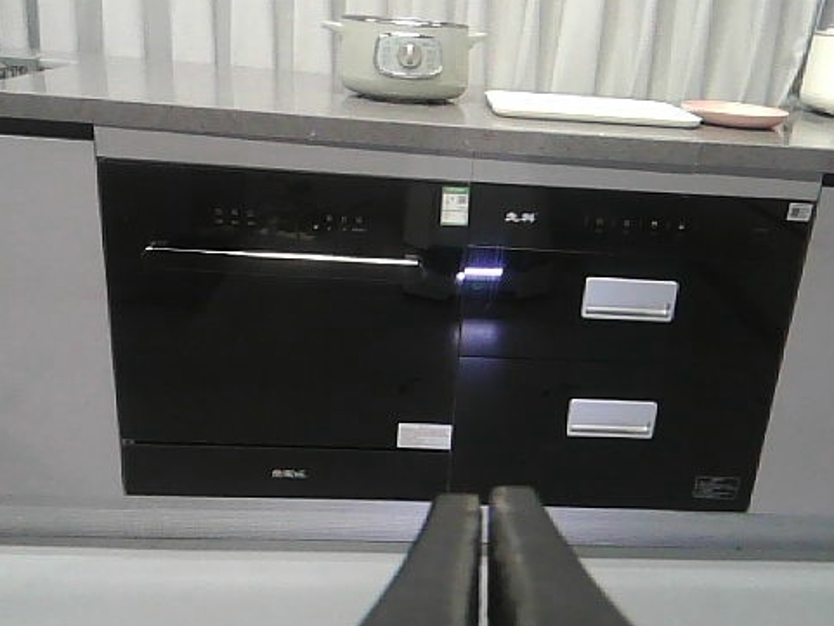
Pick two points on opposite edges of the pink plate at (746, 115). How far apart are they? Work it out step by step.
Actual size ≈ 18.7 cm
Edges: (681, 108), (783, 120)
Size in pixels = √((783 − 681)² + (120 − 108)²) = 103 px
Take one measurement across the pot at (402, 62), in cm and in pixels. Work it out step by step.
Actual size ≈ 13.5 cm
Edges: (401, 100), (405, 18)
Size in pixels = √((405 − 401)² + (100 − 18)²) = 82 px
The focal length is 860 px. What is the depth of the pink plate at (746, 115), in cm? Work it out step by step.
Depth = focal length × actual size ÷ size in pixels = 860 × 18.7 ÷ 103 = 156.1 cm
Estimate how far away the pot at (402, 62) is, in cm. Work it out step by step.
Depth = focal length × actual size ÷ size in pixels = 860 × 13.5 ÷ 82 = 141.6 cm
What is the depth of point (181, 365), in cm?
146.9
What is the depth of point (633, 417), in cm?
158.5
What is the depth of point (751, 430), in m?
1.613
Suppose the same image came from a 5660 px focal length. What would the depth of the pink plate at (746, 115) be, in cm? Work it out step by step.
Depth = focal length × actual size ÷ size in pixels = 5660 × 18.7 ÷ 103 = 1027.6 cm
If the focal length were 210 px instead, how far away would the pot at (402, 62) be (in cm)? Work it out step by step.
Depth = focal length × actual size ÷ size in pixels = 210 × 13.5 ÷ 82 = 34.6 cm
